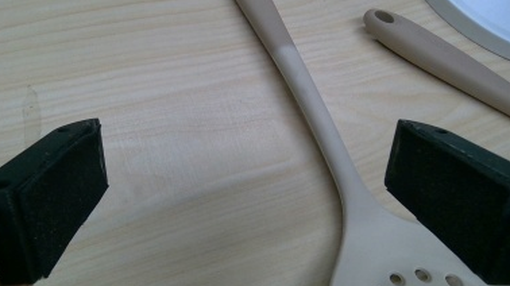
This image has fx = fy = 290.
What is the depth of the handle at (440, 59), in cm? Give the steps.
True span ≈ 2.2 cm
Opposite edges: (432, 73), (450, 44)
Span in the image = √((450 - 432)² + (73 - 44)²) = 34 px
Depth = focal length · true span / span in the image = 290 · 2.2 / 34 = 18.8 cm
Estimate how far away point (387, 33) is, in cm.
19.7
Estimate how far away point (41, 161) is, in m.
0.065
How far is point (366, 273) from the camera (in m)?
0.143
